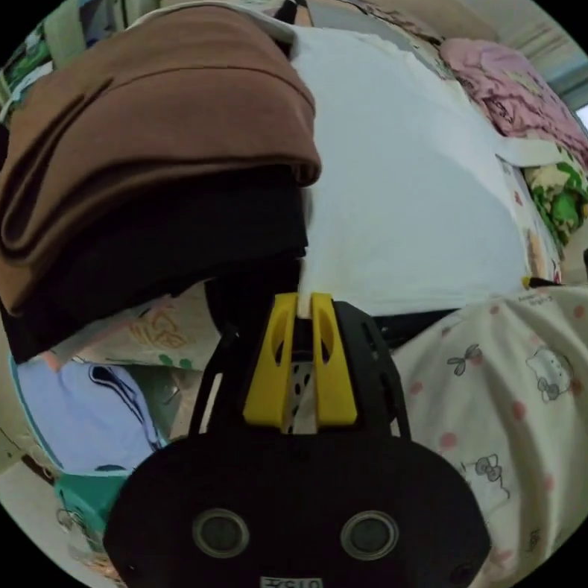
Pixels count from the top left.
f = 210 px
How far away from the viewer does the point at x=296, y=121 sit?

0.137 m

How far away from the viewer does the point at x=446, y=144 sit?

0.338 m

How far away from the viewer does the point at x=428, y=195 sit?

0.299 m

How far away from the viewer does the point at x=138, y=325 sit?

0.276 m

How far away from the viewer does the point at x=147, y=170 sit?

0.088 m

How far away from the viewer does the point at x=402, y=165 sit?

0.292 m

